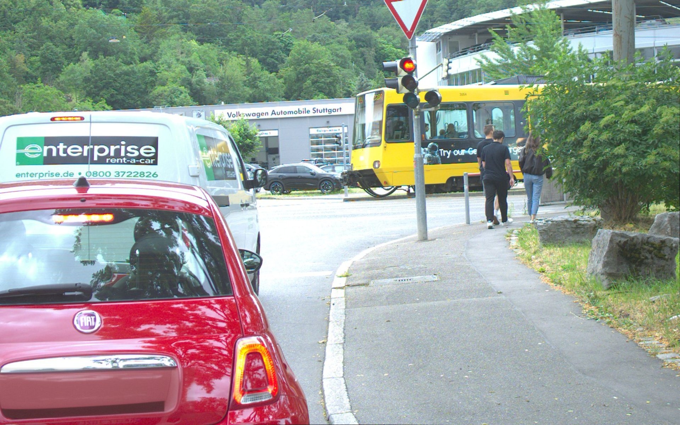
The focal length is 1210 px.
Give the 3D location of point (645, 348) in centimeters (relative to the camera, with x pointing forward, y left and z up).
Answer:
(890, -226, -102)

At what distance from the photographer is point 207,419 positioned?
411 centimetres

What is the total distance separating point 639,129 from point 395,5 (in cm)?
472

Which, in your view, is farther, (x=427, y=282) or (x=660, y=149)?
(x=660, y=149)

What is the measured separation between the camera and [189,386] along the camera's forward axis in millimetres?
4100

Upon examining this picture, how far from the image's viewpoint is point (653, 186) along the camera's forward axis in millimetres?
18460

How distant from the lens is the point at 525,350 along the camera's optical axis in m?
9.06

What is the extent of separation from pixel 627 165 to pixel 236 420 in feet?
46.4

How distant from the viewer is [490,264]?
14983 millimetres

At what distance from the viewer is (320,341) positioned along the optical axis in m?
10.5

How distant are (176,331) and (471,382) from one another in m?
4.14

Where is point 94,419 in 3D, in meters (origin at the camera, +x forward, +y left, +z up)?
(4.09, 0.82, -0.71)

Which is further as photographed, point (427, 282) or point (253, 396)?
point (427, 282)

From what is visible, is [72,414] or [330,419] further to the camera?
[330,419]

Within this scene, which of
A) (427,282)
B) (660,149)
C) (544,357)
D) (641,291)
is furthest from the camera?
(660,149)

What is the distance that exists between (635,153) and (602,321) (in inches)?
309

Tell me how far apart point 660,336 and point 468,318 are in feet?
6.56

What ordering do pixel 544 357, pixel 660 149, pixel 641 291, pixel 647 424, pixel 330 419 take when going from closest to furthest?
pixel 647 424 → pixel 330 419 → pixel 544 357 → pixel 641 291 → pixel 660 149

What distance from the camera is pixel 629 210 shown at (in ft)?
61.1

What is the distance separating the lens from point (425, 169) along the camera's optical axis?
3672 centimetres

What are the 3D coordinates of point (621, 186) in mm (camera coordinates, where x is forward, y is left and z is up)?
(18255, -4260, 323)

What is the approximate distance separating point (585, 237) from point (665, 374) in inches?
297

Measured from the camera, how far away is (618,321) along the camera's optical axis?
9.83 metres
